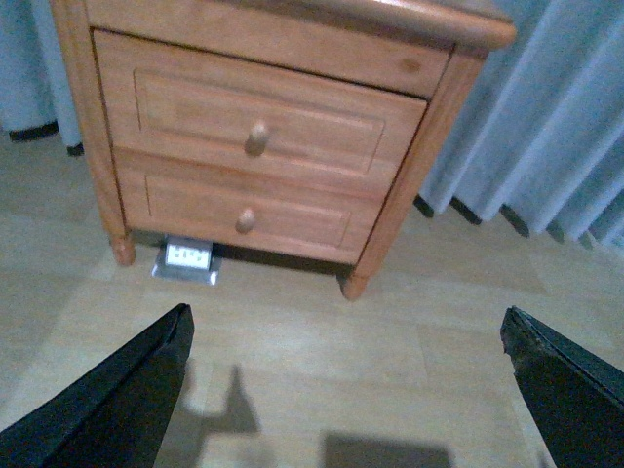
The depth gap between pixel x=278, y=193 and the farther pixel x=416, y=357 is 143 millimeters.
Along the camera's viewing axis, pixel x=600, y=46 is 655 millimeters out.
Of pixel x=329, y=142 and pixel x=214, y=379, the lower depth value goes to pixel x=329, y=142.
